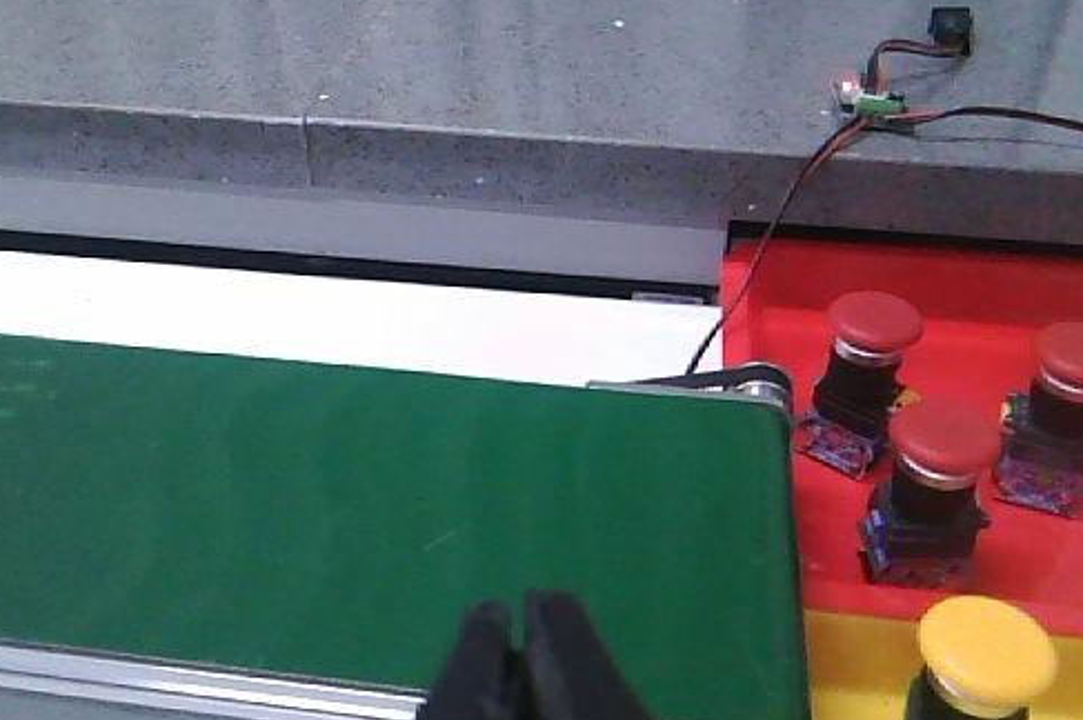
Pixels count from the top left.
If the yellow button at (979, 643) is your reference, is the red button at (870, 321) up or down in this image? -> up
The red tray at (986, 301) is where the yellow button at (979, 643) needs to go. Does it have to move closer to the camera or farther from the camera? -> farther
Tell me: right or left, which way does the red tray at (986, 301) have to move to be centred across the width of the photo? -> left
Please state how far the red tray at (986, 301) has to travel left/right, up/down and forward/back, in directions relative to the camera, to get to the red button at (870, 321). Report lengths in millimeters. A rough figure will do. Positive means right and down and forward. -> [-99, +17, -122]
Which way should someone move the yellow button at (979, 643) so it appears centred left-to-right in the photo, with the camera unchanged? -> left
